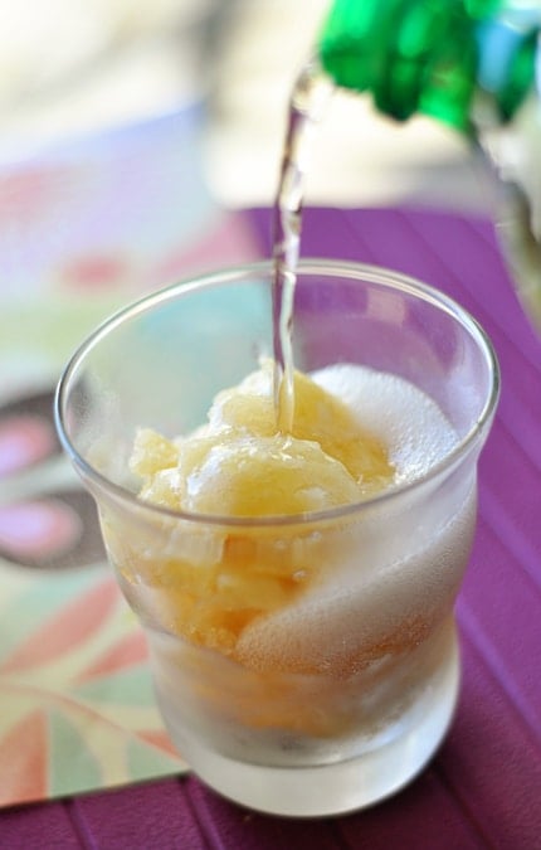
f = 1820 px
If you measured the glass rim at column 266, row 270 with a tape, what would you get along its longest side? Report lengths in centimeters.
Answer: I make the glass rim at column 266, row 270 about 8.6 centimeters.
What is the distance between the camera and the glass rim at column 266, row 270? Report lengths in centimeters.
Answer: About 37.2 centimeters from the camera.
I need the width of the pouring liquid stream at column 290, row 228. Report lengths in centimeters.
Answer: Probably around 0.6 centimeters.
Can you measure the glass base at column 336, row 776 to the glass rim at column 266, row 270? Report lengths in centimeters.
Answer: Roughly 10.3 centimeters in a straight line.
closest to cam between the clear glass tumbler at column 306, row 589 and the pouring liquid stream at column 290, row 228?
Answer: I'd say the clear glass tumbler.
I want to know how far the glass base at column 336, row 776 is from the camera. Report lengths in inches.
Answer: Its depth is about 13.4 inches.
